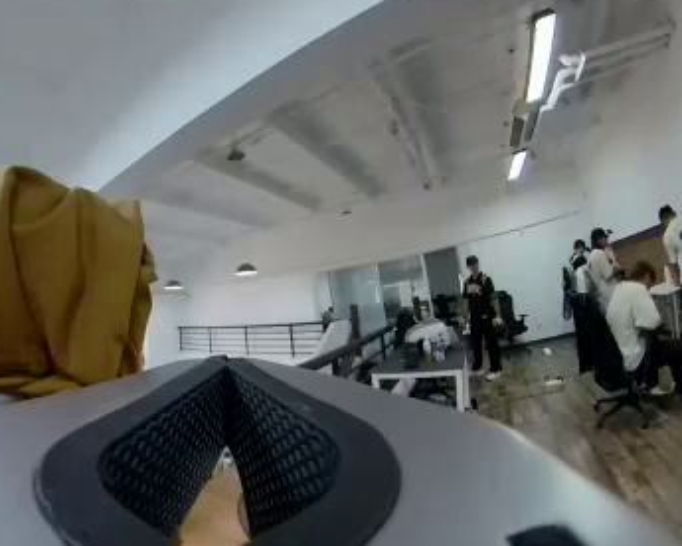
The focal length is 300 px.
pixel (499,275) camera distance (centimeters) ... 584
pixel (210,226) camera depth (centimeters) ... 586
further back: pixel (374,202) or pixel (238,107) ... pixel (374,202)
viewer distance to pixel (4,42) (centimeters) ... 83
pixel (4,74)-to-pixel (396,331) depth gap (centimeters) ... 291
d(pixel (238,107), pixel (4,42)) (centimeters) ... 234
pixel (4,74) to pixel (374,202) dist (centimeters) ... 646
